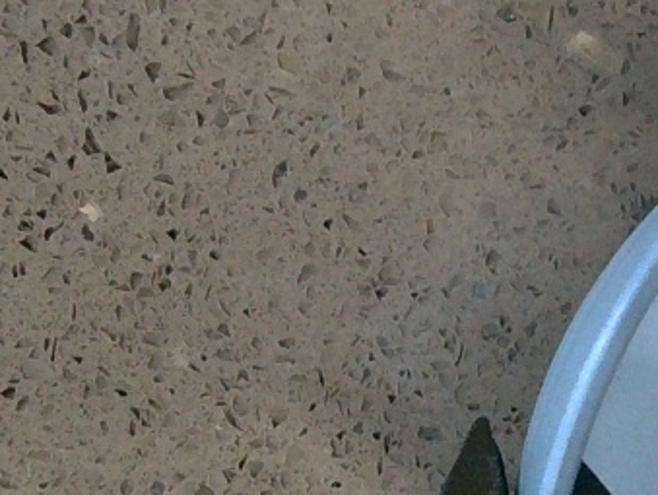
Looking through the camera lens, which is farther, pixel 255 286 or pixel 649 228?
pixel 255 286

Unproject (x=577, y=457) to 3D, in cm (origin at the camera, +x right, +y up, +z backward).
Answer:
(2.4, -2.0, -7.2)

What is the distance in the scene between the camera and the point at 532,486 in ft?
0.244

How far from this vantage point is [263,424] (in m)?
0.127

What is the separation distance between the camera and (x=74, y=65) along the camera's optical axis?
129mm

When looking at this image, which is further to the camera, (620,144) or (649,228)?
(620,144)

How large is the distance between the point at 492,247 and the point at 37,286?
2.91 inches

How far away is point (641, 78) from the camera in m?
0.143

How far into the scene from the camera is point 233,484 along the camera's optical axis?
12.5 centimetres

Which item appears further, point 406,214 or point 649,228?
point 406,214

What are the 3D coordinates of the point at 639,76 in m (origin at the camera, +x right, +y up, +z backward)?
(0.059, 0.033, -0.143)

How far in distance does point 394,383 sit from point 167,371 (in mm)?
37

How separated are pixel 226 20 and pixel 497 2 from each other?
4.9 cm

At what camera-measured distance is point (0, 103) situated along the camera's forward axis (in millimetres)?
127

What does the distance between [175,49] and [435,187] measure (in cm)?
4.8

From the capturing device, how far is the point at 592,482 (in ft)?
0.263

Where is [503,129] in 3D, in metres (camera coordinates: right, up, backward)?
(0.032, 0.021, -0.138)

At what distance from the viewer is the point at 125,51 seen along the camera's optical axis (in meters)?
0.130

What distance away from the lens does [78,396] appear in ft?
0.405
